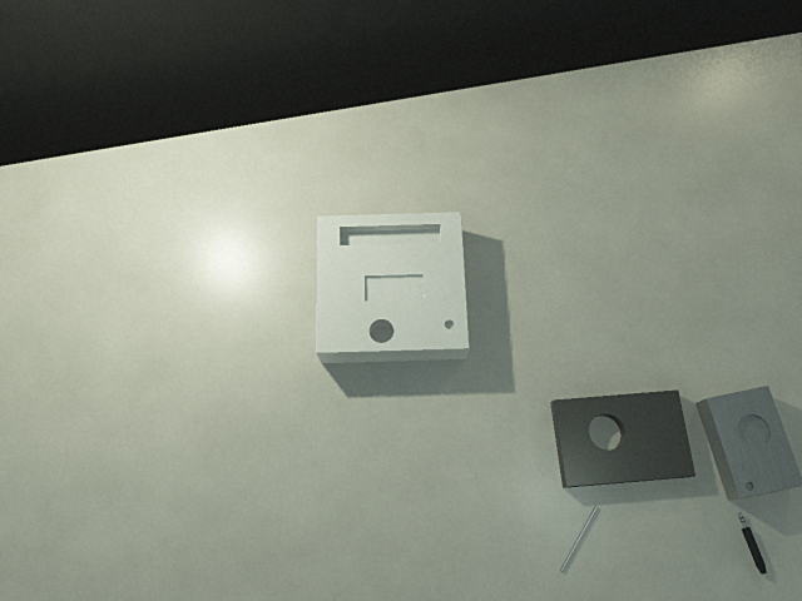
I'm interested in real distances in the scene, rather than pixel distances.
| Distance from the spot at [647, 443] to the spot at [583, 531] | 10 cm |
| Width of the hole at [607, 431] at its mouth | 3 cm |
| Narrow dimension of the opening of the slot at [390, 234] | 2 cm |
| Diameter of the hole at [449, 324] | 1 cm |
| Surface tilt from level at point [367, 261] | 0° |
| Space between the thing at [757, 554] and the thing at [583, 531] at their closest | 13 cm |
